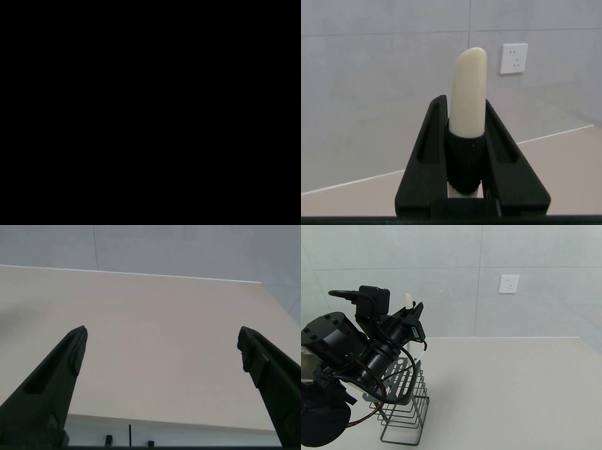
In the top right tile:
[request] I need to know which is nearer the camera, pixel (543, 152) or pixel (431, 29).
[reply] pixel (431, 29)
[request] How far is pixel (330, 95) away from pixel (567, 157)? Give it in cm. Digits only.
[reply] 77.1
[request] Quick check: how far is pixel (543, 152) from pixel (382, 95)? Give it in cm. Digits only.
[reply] 57.8
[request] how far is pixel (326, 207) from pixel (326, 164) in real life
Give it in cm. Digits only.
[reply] 10.6
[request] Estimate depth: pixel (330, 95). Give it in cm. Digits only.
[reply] 47.2
